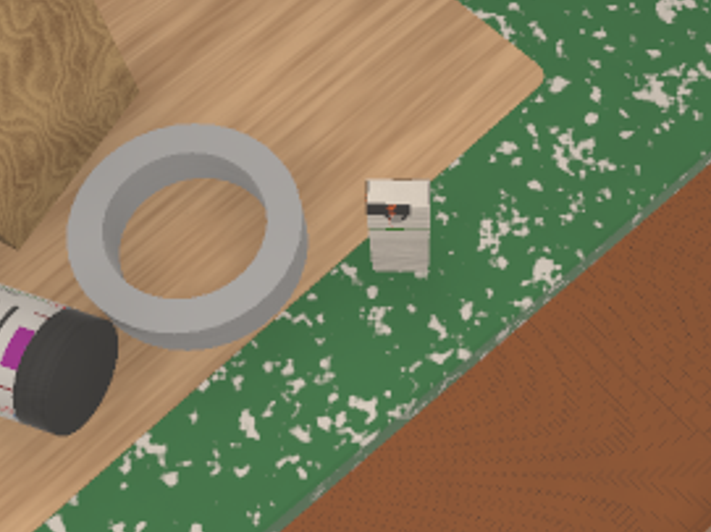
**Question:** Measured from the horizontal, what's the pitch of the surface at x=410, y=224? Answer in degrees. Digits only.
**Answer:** 90

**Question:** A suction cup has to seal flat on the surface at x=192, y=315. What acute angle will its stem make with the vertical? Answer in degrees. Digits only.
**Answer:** 1

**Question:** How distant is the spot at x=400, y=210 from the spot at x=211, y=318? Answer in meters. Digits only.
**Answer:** 0.10

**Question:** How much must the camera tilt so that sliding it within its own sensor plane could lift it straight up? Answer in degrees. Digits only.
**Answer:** 65

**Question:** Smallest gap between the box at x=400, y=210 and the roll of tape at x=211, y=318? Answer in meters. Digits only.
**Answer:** 0.03

